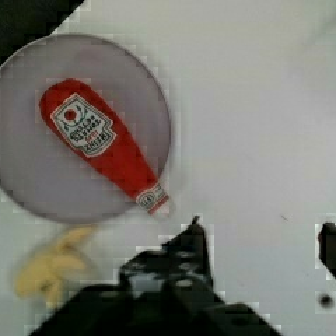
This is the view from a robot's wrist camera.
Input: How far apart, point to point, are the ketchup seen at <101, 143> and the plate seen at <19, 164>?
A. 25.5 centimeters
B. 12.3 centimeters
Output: B
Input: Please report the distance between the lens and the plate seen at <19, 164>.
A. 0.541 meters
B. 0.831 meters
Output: A
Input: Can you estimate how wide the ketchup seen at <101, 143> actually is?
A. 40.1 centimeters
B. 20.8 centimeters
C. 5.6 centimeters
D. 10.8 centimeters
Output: C
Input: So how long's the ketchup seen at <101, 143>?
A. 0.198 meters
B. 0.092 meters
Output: A
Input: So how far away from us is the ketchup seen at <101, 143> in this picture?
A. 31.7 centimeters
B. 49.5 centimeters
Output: B
